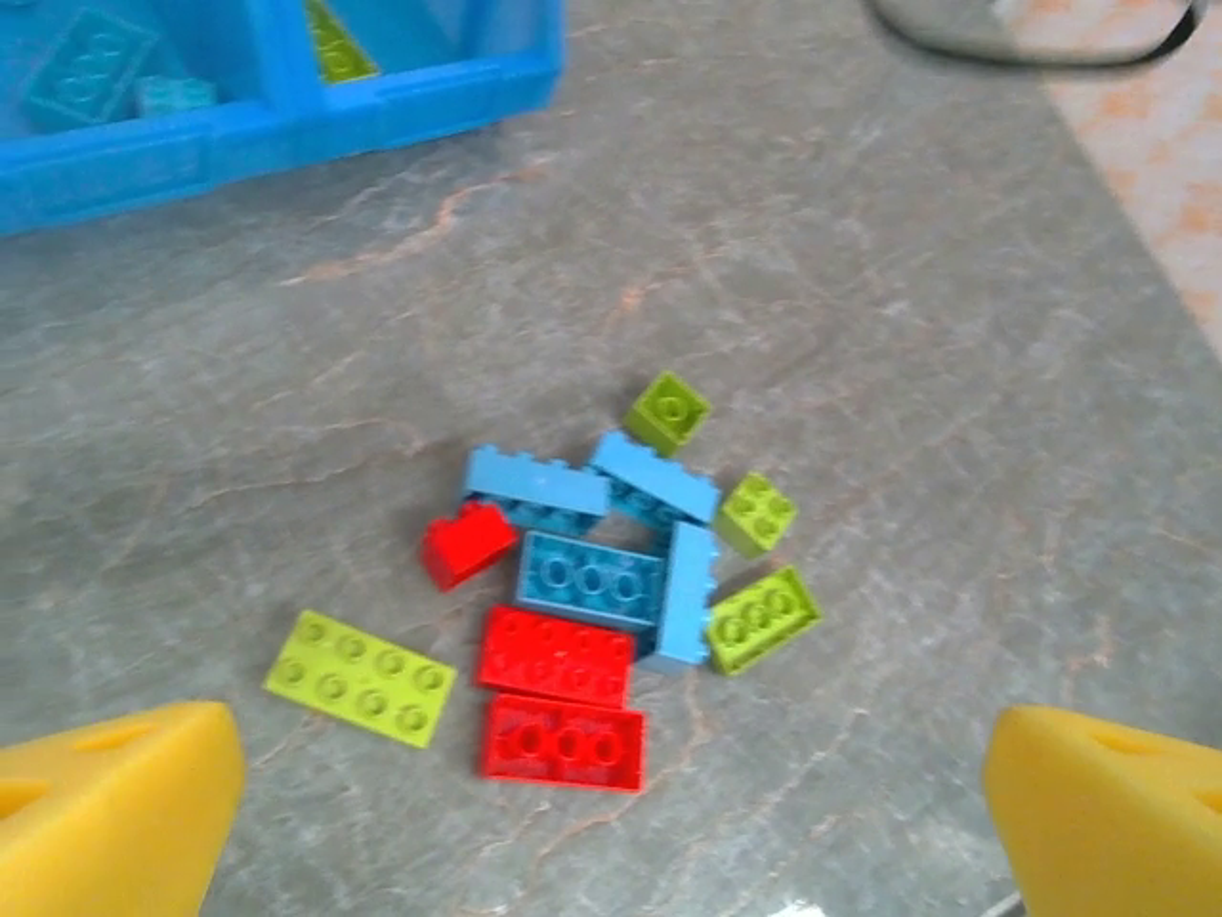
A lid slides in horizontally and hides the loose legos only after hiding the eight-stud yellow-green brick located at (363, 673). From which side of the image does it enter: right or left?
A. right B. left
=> B.
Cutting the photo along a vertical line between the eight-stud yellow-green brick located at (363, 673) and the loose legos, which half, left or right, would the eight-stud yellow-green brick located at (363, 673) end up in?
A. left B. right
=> A.
